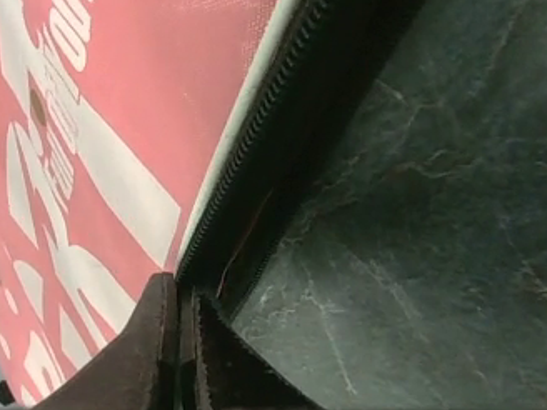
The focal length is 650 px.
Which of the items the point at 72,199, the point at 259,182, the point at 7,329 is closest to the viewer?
the point at 259,182

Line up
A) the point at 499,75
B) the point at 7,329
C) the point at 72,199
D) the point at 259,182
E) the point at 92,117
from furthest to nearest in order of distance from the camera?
the point at 7,329
the point at 72,199
the point at 92,117
the point at 259,182
the point at 499,75

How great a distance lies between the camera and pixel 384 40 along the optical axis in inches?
4.29

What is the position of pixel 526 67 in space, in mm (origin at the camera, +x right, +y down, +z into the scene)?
(34, -19, 92)

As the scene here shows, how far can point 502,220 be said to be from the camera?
104mm

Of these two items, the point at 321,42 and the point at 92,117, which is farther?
the point at 92,117

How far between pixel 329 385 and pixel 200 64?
8.7 centimetres

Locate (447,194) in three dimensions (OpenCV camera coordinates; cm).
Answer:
(2.8, -0.2, 11.0)

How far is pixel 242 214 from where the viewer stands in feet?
0.434

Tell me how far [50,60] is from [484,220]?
0.362 ft

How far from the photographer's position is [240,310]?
183 mm

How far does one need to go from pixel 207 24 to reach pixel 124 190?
6.2 cm

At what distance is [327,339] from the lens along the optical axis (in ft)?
0.504

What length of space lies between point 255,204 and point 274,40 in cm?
4.3

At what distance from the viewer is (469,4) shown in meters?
0.095

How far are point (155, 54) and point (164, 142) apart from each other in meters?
0.019

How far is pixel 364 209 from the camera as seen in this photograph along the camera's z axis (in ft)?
0.418

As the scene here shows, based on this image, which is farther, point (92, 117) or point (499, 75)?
point (92, 117)

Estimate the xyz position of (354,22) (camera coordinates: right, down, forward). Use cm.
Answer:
(1.2, -2.8, 10.1)

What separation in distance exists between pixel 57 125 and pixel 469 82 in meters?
0.117

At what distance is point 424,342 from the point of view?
0.419 feet

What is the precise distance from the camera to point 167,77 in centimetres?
12.0

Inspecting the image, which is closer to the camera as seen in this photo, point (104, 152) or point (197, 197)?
point (197, 197)
